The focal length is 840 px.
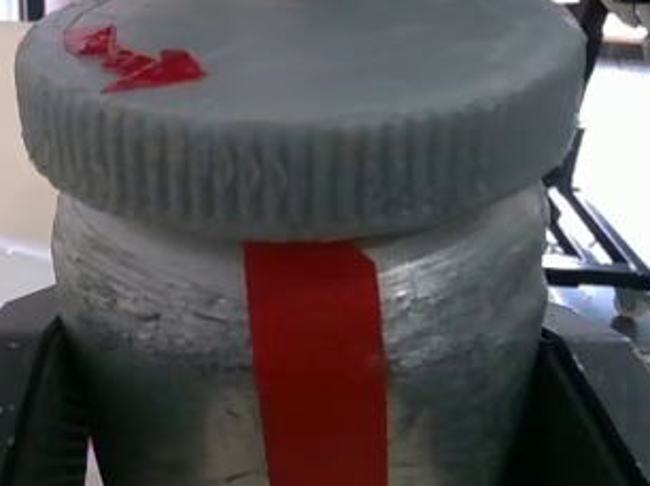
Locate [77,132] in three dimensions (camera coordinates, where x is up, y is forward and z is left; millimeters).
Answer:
(8, 62, 19)

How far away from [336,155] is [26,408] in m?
0.033

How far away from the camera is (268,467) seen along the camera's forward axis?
0.069 m

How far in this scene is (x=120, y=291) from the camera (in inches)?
2.68

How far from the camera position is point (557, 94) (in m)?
0.068

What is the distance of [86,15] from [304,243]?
35mm

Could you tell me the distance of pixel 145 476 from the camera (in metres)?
0.075

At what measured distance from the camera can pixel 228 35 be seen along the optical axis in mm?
74

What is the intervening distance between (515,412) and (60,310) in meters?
0.043

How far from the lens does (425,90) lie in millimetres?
63

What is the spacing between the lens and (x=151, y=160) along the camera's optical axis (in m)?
0.060

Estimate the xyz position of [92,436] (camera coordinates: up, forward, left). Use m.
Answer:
(-0.020, 0.084, 0.024)

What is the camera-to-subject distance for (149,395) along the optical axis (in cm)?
7.0

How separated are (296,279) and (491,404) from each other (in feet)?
0.074

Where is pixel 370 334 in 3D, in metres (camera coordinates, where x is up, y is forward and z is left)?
(-0.007, 0.064, -0.003)

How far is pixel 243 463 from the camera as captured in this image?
69 mm
